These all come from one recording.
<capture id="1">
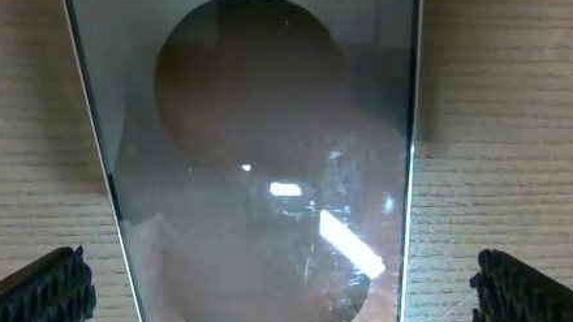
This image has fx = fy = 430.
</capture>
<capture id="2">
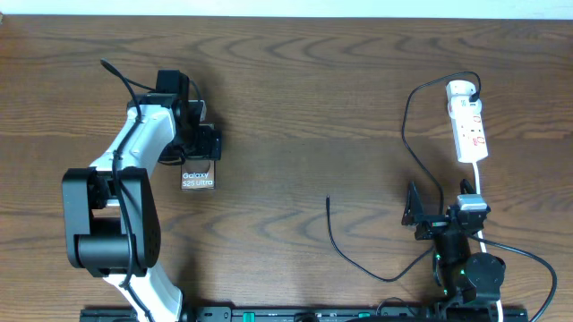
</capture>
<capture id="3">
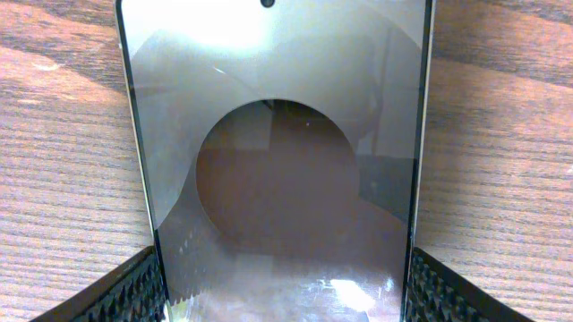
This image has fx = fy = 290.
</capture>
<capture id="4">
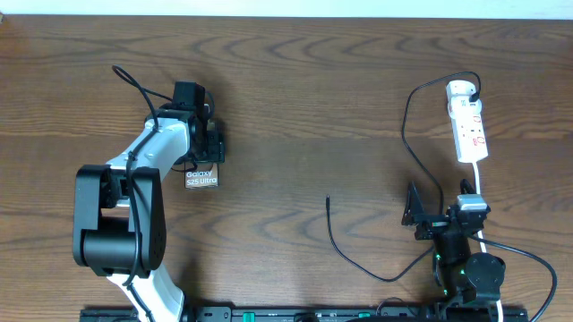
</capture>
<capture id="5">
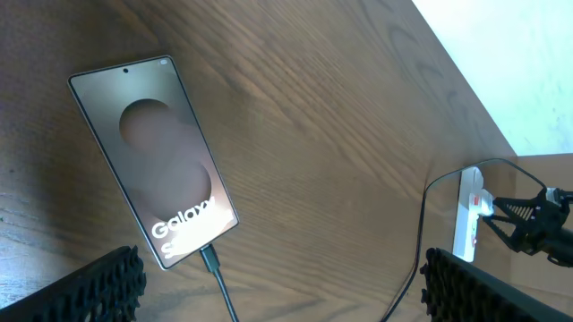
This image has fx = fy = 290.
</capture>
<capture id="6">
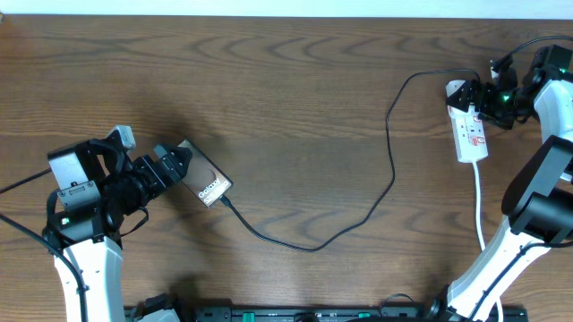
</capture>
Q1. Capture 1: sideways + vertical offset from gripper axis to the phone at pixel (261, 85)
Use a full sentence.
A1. The lateral and vertical move bringing the gripper in line with the phone at pixel (261, 85) is 0.7 cm left and 3.4 cm up.

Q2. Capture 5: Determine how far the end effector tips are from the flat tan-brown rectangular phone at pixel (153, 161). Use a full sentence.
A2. From the fingertips, the distance to the flat tan-brown rectangular phone at pixel (153, 161) comes to 18.3 cm.

